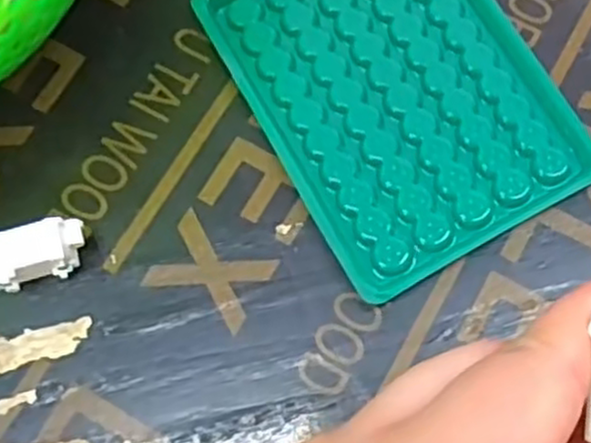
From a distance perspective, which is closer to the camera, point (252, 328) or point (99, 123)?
point (252, 328)

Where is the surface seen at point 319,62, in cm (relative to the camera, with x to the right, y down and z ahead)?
(0.9, -5.6, 26.0)

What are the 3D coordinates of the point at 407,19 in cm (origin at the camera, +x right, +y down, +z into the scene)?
(4.1, -7.3, 26.1)

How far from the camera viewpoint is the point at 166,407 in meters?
0.233

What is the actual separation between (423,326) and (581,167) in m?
0.075

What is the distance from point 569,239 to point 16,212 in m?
0.185

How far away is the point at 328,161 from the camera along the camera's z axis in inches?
9.77

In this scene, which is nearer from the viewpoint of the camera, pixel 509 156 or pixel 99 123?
pixel 509 156

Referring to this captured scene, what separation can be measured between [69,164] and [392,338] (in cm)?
12.5

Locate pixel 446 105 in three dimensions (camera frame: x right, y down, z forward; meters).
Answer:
(0.053, -0.041, 0.250)

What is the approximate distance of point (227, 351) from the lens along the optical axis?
23.7cm

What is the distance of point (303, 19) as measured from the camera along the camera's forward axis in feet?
0.872

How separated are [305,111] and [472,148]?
0.059 metres

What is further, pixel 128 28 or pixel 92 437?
pixel 128 28

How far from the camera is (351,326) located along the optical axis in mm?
234

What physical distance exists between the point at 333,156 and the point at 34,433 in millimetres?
128

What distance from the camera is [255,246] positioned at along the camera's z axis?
24.6cm

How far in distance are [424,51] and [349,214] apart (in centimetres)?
6.7

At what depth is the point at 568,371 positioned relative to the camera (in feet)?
0.405

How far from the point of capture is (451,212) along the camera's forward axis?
0.238 m

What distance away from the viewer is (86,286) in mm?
248
